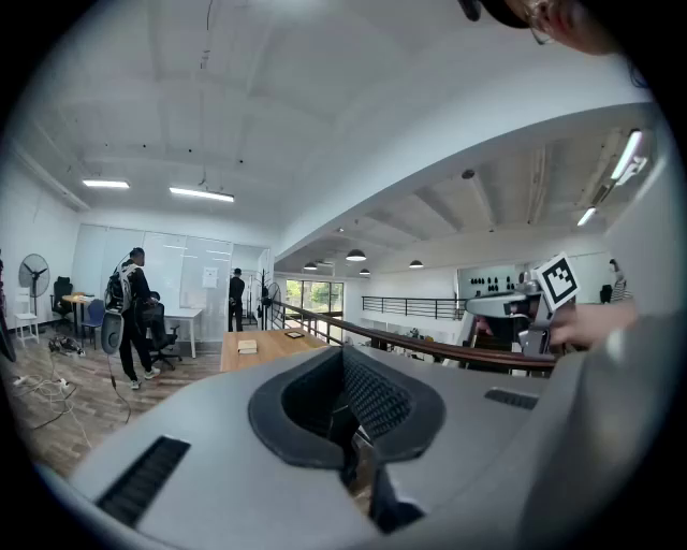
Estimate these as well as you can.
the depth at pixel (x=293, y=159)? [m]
2.65 m
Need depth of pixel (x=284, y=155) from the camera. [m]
2.53 m
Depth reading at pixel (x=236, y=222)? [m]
3.46 m
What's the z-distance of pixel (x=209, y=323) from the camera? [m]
2.96 m
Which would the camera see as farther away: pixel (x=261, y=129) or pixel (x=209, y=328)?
pixel (x=209, y=328)
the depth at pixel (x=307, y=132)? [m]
2.08 m
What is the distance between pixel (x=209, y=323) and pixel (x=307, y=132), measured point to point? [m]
4.27 m
